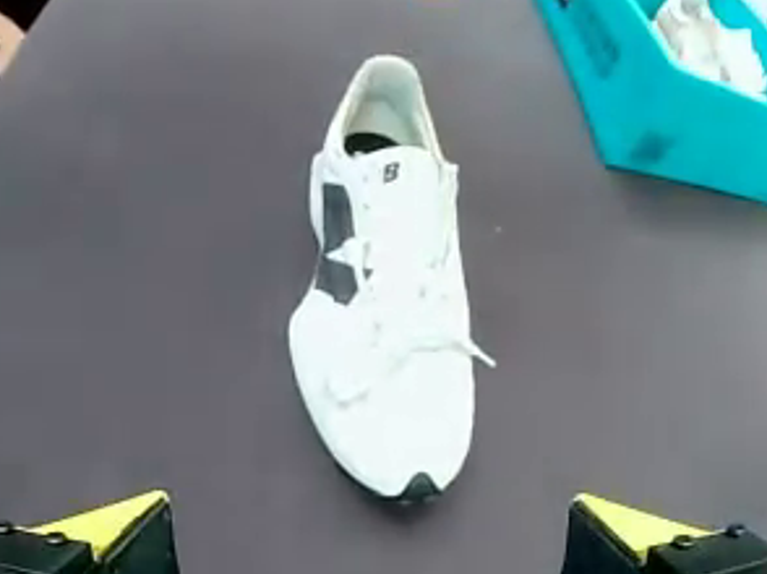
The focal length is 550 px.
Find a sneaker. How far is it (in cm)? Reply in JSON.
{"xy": [382, 353], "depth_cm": 30.6}
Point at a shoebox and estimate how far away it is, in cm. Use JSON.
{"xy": [661, 121], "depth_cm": 45.8}
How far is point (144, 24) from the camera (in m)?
0.517
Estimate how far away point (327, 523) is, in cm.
31.9
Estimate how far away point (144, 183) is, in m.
0.415
